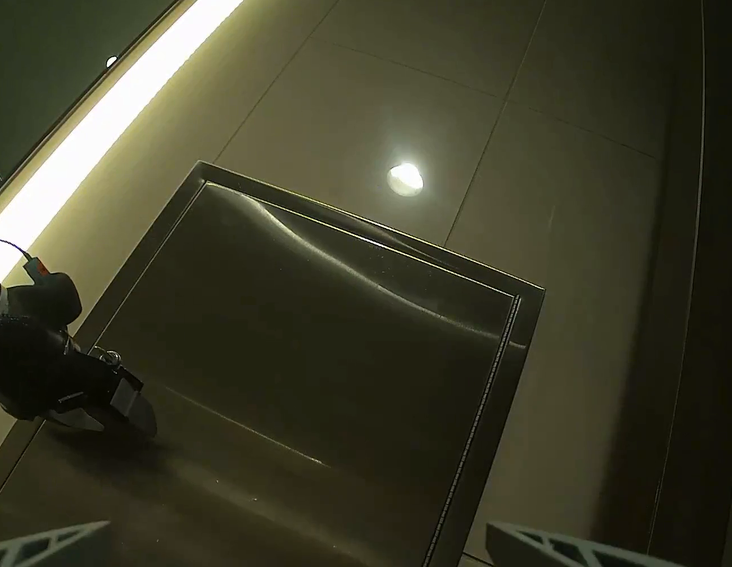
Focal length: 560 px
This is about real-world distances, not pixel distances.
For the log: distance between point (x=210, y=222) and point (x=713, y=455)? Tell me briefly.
Close to 52.8 centimetres.
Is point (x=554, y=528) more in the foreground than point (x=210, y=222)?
Yes
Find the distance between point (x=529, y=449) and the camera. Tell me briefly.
Depth: 52.9 centimetres.
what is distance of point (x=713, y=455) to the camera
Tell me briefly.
Depth: 33.4 centimetres.
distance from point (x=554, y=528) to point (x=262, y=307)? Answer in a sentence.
It's about 36.1 centimetres.
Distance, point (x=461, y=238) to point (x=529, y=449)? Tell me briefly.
~25.5 centimetres
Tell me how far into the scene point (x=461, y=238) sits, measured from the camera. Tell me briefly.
About 66.2 centimetres.
